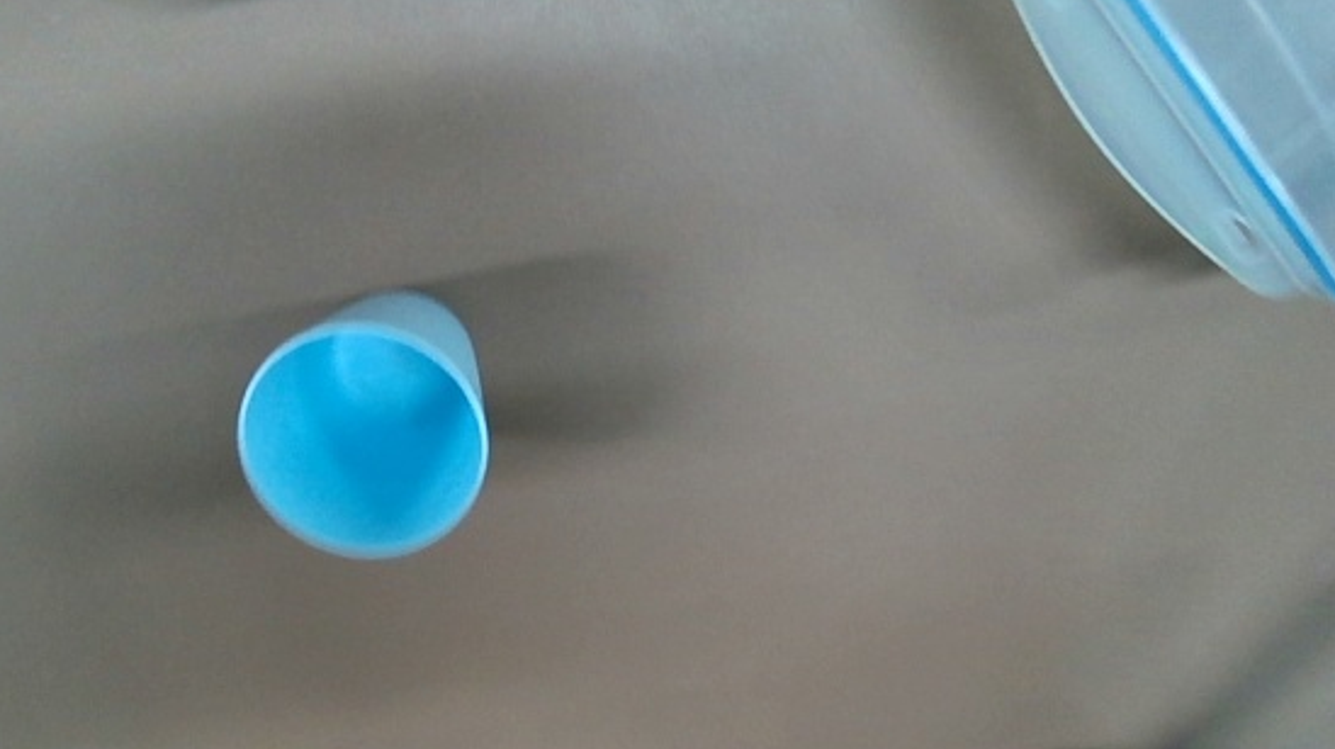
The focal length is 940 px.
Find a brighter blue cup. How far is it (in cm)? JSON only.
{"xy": [363, 438], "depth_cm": 36.1}
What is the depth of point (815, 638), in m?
0.42
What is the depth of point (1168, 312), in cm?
36.3
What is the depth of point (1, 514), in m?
0.39
